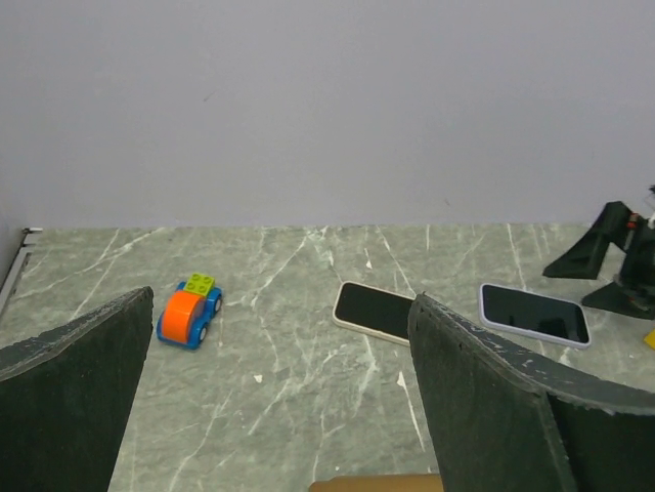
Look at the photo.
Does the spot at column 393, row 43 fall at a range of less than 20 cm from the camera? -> no
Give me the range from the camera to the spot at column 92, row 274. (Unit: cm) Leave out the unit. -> 60
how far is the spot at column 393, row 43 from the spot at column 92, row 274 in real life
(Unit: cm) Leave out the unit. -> 51
